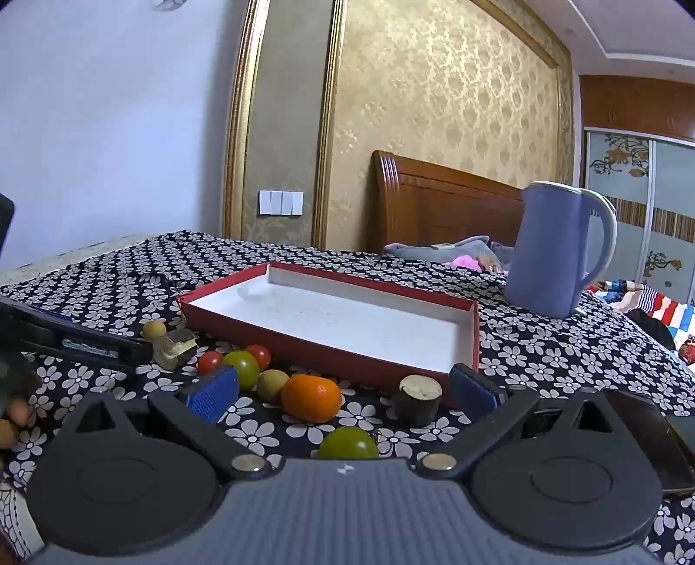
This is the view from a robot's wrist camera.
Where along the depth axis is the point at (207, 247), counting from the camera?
28.8 inches.
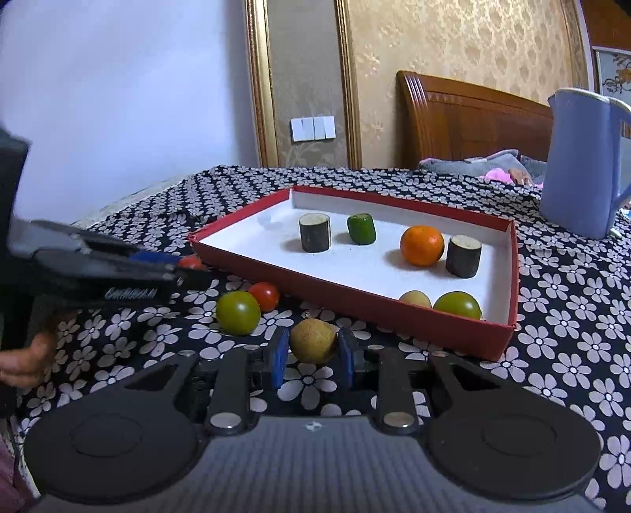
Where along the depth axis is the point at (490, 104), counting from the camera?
45.8 inches.
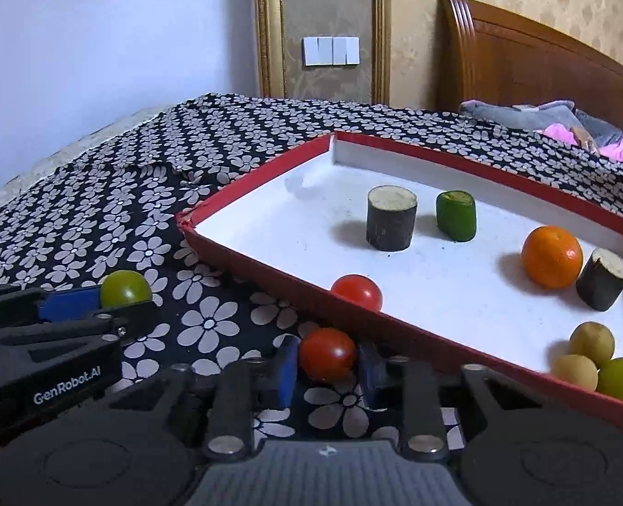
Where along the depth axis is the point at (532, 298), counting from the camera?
7.1 inches.
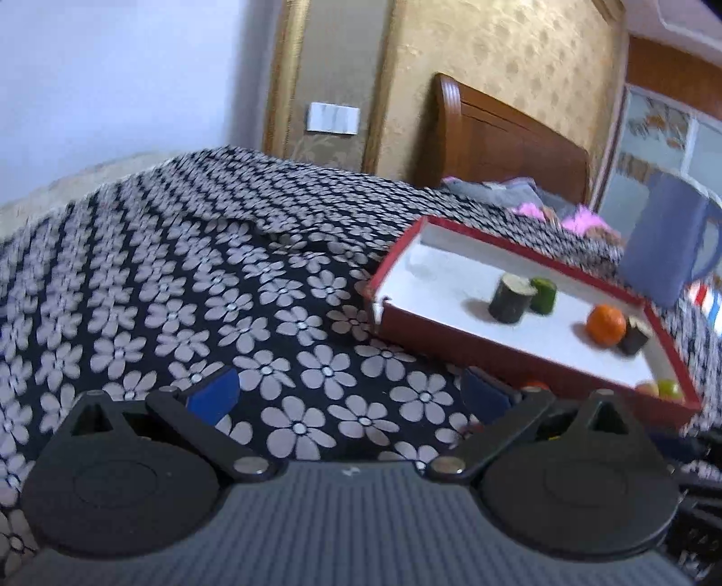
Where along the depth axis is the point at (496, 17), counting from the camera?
40.9 inches.
